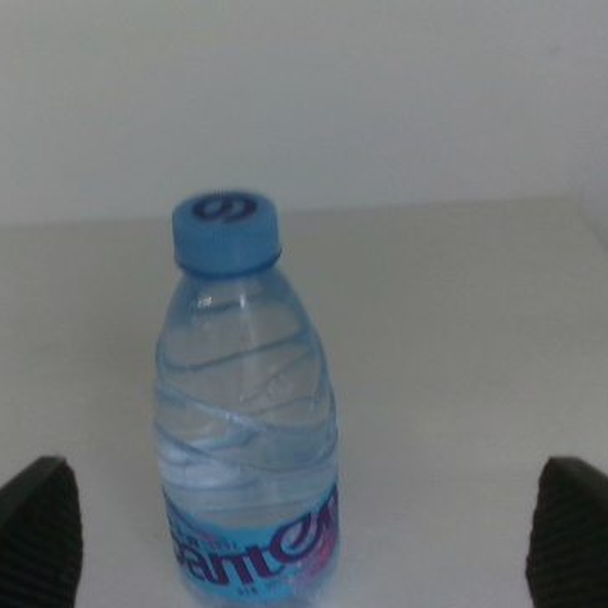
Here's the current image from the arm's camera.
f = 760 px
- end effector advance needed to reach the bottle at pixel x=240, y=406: 10.1 centimeters
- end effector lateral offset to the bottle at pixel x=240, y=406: left by 1.5 centimeters
